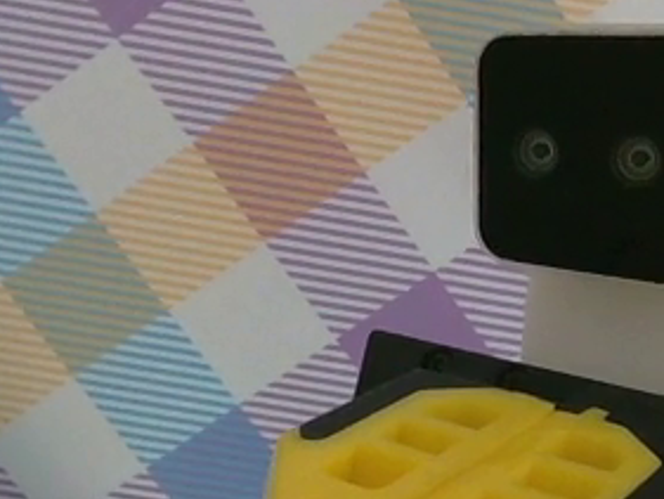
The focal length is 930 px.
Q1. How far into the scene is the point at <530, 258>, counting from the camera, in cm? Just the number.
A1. 16.5

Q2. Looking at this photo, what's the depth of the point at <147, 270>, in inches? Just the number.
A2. 26.8

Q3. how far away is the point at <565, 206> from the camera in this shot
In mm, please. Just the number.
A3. 159

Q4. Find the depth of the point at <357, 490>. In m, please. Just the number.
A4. 0.111

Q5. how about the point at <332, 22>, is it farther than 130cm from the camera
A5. no

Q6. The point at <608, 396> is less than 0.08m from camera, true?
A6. no

